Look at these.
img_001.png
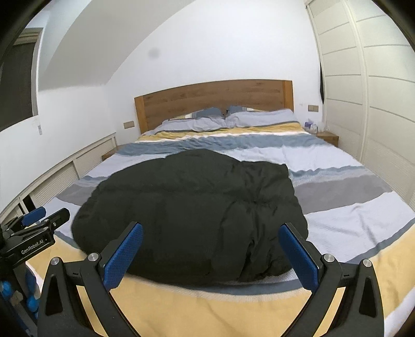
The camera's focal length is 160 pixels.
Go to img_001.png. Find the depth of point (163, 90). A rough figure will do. Around 1.6 metres
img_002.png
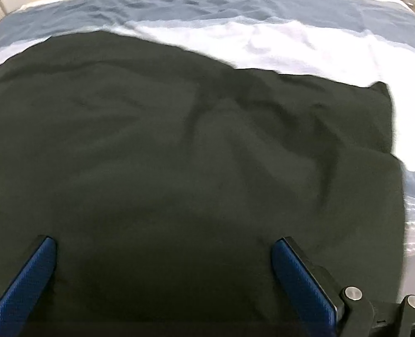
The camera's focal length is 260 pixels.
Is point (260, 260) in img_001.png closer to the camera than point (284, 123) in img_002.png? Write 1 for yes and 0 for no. 0
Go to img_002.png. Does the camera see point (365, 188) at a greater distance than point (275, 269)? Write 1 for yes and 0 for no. 1
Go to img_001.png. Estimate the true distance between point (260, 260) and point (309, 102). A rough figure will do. Around 2.0 metres
